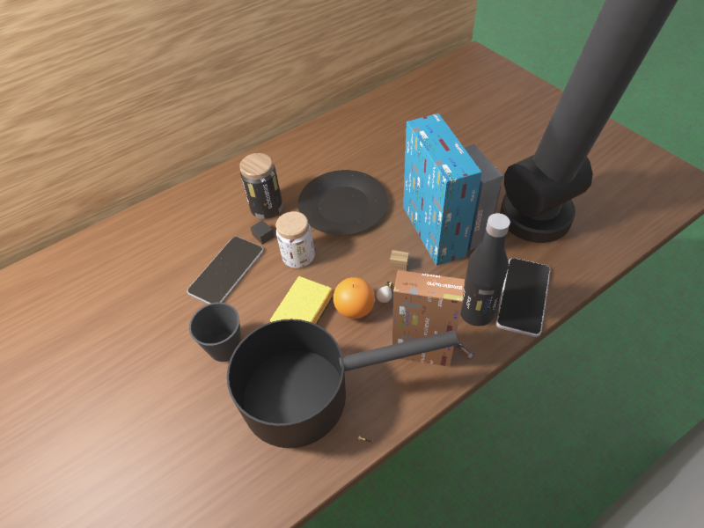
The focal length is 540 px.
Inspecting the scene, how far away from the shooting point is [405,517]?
1.559 metres

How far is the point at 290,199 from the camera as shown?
3.716 ft

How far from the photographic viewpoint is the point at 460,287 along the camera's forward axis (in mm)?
745

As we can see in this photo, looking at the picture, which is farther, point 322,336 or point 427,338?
point 322,336

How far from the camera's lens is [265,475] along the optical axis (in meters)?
0.788

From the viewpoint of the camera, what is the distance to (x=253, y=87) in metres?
1.166

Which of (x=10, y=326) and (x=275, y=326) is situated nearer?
(x=275, y=326)

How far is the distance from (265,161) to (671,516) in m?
0.815

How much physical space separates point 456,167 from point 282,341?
0.393 meters

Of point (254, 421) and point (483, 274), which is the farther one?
point (483, 274)

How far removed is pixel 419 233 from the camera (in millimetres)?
1050

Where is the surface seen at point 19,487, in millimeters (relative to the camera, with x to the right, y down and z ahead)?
(-485, 326, 795)

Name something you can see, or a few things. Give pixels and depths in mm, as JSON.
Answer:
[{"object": "bulb", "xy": [385, 293], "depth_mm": 943}, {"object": "block", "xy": [399, 260], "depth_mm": 983}, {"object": "phone", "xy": [524, 297], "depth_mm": 945}]

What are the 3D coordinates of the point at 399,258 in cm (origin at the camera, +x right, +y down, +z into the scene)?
(8.5, -1.0, 98.7)

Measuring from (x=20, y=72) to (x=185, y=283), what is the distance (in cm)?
43.3

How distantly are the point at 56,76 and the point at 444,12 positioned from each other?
3.004 feet

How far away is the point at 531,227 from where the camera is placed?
39.69 inches

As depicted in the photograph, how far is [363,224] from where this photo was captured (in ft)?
3.487
